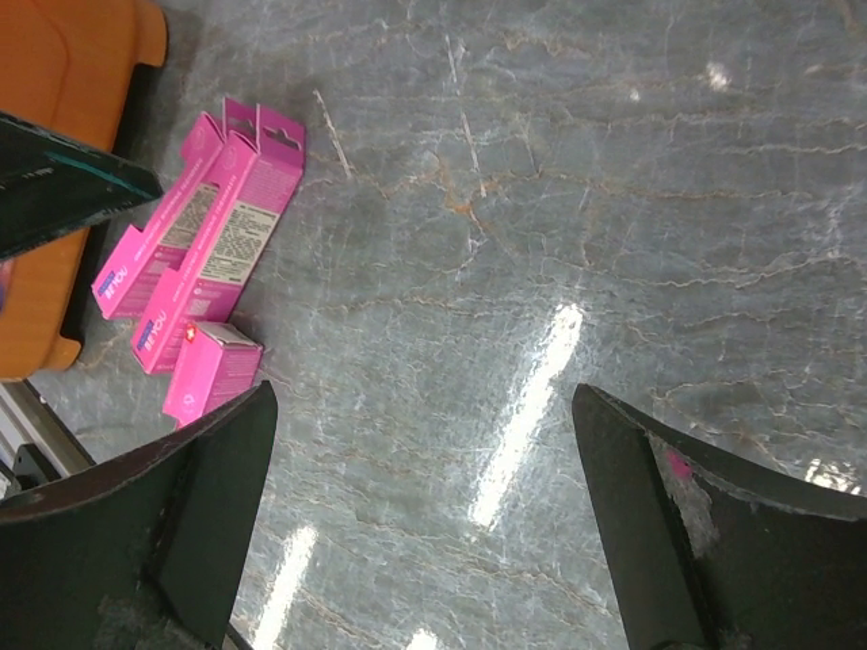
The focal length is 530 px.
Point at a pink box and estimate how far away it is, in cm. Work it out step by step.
Pixel: (258, 172)
Edge pixels: (151, 373), (285, 117)
Span in pixels = √((285 − 151)² + (373 − 117)²) = 289 px
True span ≈ 18.1 cm
Depth = focal length × true span ÷ span in pixels = 530 × 18.1 ÷ 289 = 33.2 cm
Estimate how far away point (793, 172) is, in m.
0.194
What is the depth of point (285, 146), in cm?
31.1
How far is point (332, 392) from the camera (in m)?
0.304
